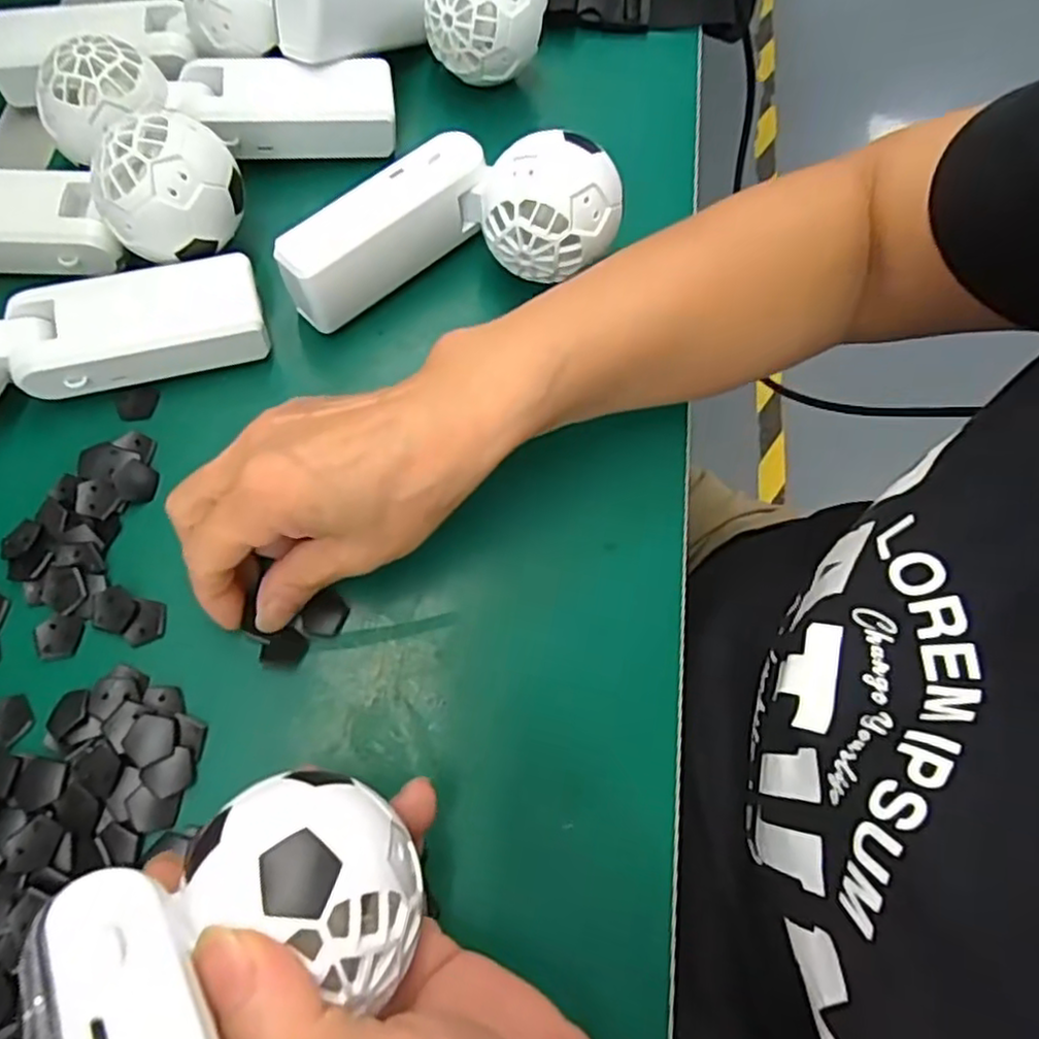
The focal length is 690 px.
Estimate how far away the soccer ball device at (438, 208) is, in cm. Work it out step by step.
Opposite edges: (274, 258), (622, 181)
Physical span ≈ 16.5 cm
Span in pixels = √((622 − 274)² + (258 − 181)²) = 356 px
Distance from the camera = focal length × physical span ÷ span in pixels = 690 × 16.5 ÷ 356 = 32.0 cm
